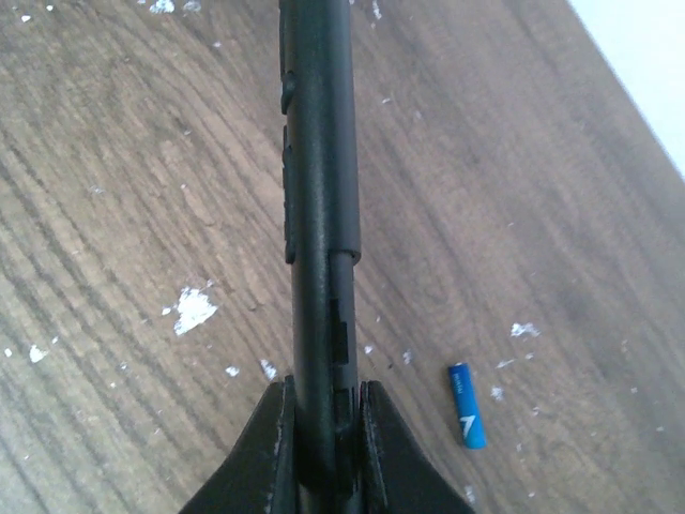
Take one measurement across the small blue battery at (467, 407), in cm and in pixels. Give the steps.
Real size ≈ 4.4 cm
Opposite edges: (458, 363), (476, 448)
Size in the image = √((476 − 458)² + (448 − 363)²) = 87 px
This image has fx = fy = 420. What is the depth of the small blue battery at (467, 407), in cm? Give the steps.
Distance = focal length × real size ÷ size in the image = 420 × 4.4 ÷ 87 = 21.2 cm
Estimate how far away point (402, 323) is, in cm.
22.7
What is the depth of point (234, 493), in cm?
5.4
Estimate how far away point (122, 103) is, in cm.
19.5
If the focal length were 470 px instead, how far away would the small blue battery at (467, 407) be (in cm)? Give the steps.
Distance = focal length × real size ÷ size in the image = 470 × 4.4 ÷ 87 = 23.8 cm
